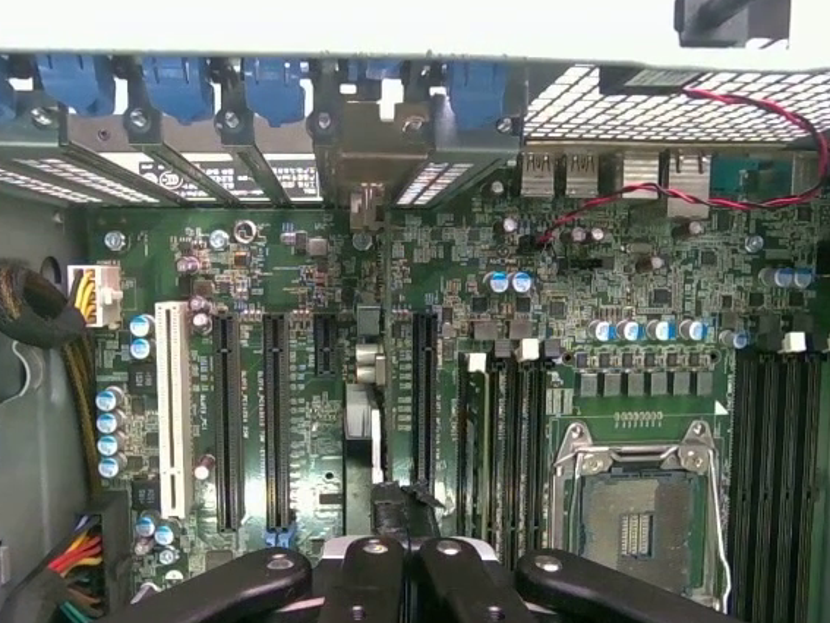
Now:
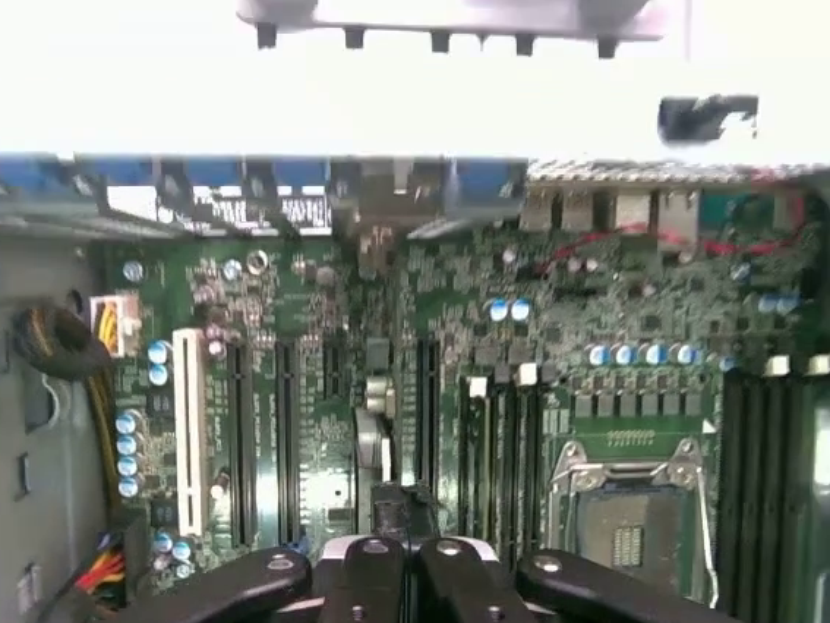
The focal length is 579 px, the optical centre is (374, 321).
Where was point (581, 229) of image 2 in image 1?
[586, 196]
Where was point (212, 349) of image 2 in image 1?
[197, 322]
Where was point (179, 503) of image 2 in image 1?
[161, 484]
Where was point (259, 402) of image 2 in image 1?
[247, 379]
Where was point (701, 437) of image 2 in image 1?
[713, 419]
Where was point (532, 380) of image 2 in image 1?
[534, 355]
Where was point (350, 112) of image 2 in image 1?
[324, 2]
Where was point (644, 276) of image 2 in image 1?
[653, 248]
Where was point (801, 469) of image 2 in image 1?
[818, 453]
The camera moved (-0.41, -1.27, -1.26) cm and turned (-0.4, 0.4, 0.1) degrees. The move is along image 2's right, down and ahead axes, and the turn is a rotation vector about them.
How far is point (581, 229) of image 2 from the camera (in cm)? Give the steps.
Match in image 1: (586, 196)
Lens distortion: small
Corrected for the turn = (586, 196) rotated by (0.4, -0.4, -0.1) degrees = (582, 192)
Shift in y = 192 − 229 = -37 px
Pixels from centre = 192 − 321 = -129 px
Depth = (focal length × move down − pixels from centre × move ahead) / shift = (579 × (-1.27) − (-129) × (-1.26)) / (-37) = (-735.33 − 162.54) / (-37) = -897.87 / (-37) = 24.3 cm
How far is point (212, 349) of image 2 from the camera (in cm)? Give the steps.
Match in image 1: (197, 322)
Lens distortion: small
Corrected for the turn = (197, 322) rotated by (0.4, -0.4, -0.1) degrees = (193, 318)
Shift in y = 318 − 349 = -31 px
Pixels from centre = 318 − 321 = -3 px
Depth = (focal length × move down − pixels from centre × move ahead) / shift = (579 × (-1.27) − (-3) × (-1.26)) / (-31) = (-735.33 − 3.78) / (-31) = -739.11 / (-31) = 23.8 cm
